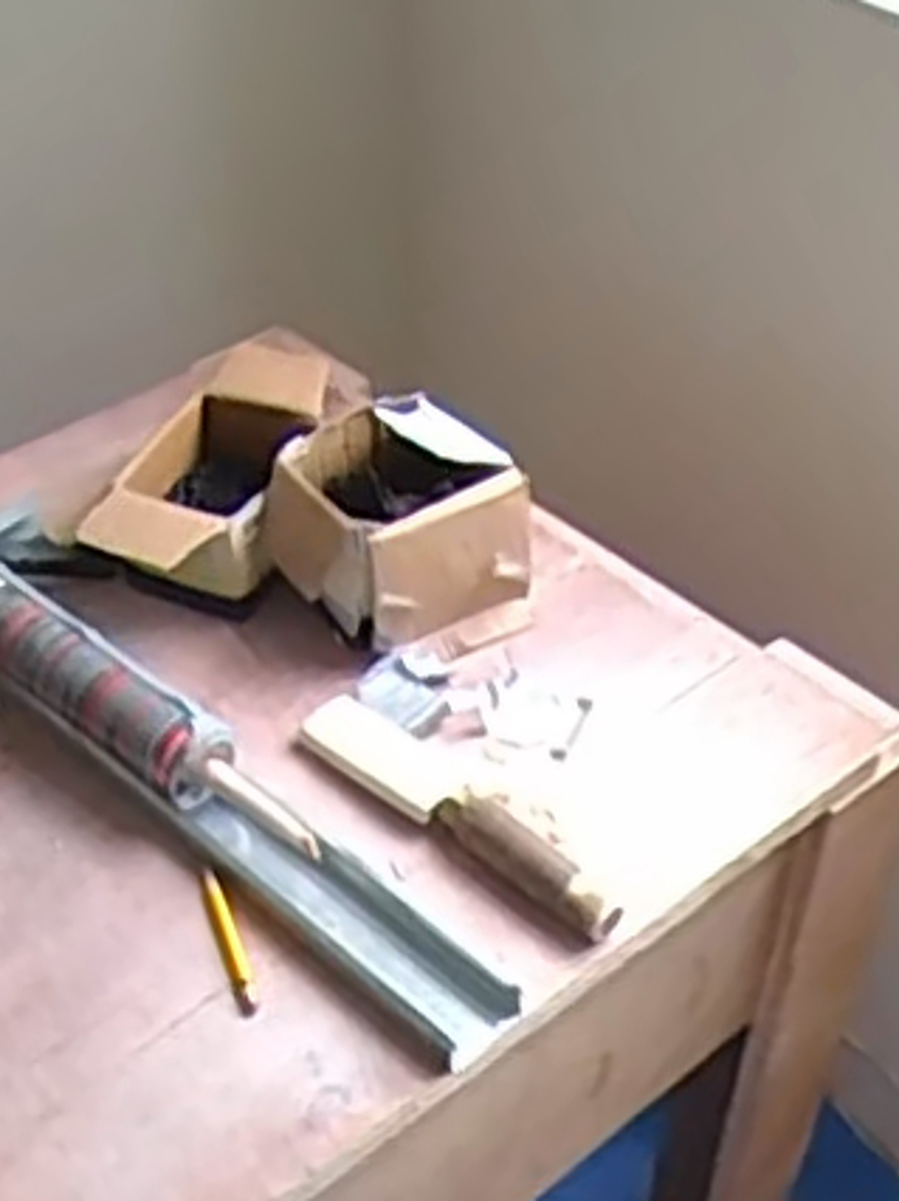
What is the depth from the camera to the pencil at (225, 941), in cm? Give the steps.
Opposite edges: (206, 868), (253, 1015)
Physical span parallel to the image plane ≈ 7.9 cm
Span in the image = sqrt((253 - 206)^2 + (1015 - 868)^2) = 154 px
Focal length ≈ 1630 px
Depth = focal length * physical span / span in the image = 1630 * 7.9 / 154 = 83.6 cm
